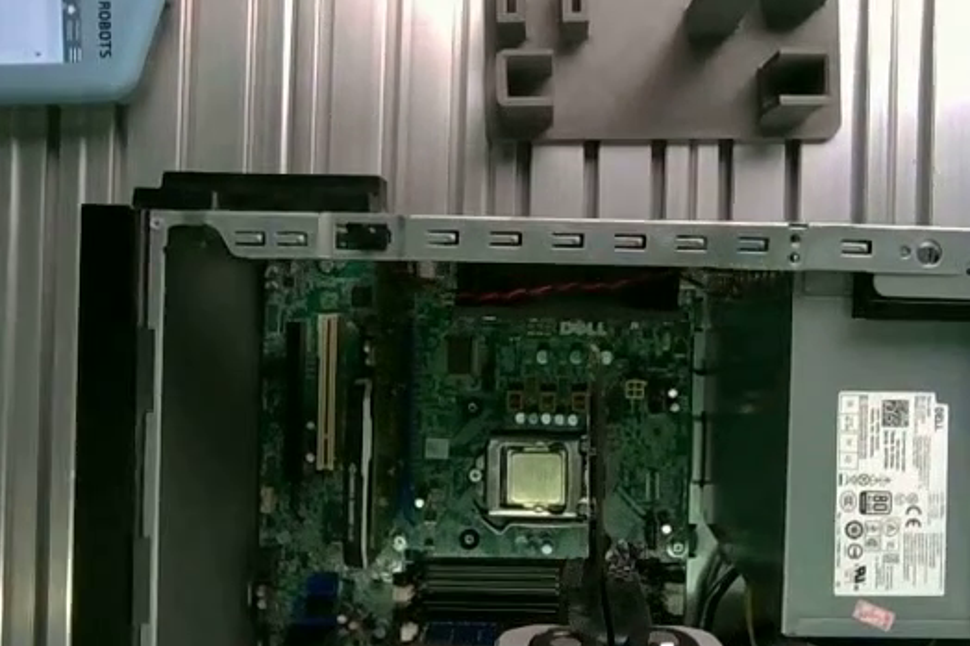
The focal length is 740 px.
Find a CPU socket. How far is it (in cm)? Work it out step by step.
Pixel: (532, 472)
Opposite edges: (485, 477), (584, 477)
Apparent size = 584 - 485 = 99 px
Physical size: about 5.5 cm
Distance from the camera = focal length * physical size / apparent size = 740 * 5.5 / 99 = 41.1 cm
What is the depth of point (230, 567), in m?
0.363
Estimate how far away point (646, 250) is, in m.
0.260
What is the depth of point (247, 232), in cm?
25.7
